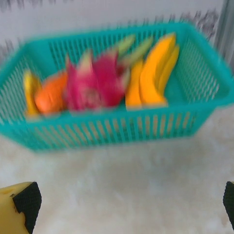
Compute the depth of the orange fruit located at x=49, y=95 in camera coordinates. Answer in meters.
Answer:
0.35
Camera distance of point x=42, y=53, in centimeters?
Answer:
42
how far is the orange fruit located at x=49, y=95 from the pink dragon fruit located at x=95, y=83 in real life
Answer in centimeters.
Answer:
10
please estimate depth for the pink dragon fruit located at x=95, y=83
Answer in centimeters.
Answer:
29
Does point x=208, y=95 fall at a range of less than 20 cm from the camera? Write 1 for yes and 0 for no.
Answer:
0
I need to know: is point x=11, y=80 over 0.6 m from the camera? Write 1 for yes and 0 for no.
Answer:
0
